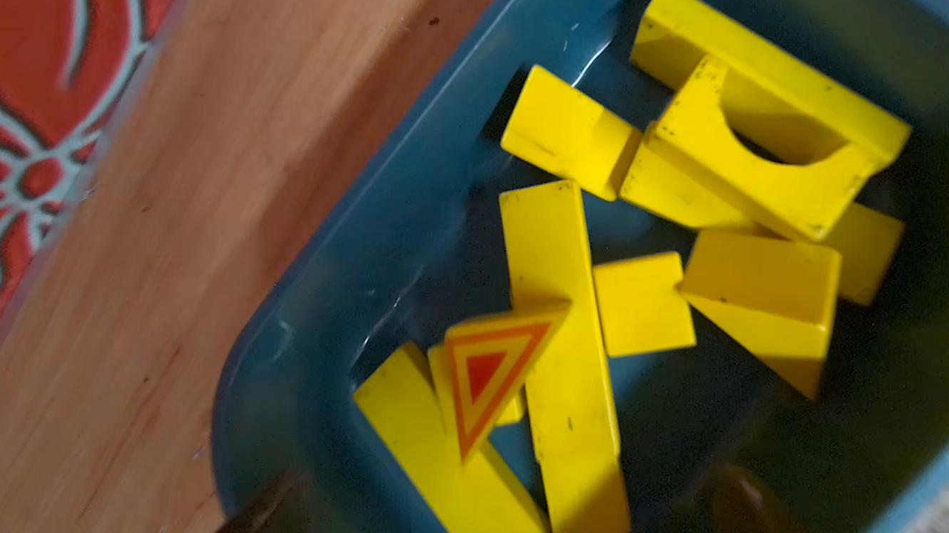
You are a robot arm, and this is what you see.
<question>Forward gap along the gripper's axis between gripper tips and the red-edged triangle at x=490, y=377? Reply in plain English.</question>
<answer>The red-edged triangle at x=490, y=377 is 1.8 inches ahead.</answer>
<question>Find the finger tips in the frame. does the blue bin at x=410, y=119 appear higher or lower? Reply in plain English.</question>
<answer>In the frame, the blue bin at x=410, y=119 appears higher than the finger tips.</answer>
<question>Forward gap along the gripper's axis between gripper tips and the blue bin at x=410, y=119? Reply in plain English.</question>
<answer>The blue bin at x=410, y=119 is 3.3 inches ahead.</answer>
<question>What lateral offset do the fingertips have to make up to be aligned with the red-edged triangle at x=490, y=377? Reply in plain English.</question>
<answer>It comes to 0.2 inches to the left.</answer>
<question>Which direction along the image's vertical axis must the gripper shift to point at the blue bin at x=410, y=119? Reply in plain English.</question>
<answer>Up, toward the blue bin at x=410, y=119.</answer>
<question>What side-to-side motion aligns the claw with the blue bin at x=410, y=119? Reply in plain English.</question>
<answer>I'd say 1.2 inches to the left.</answer>
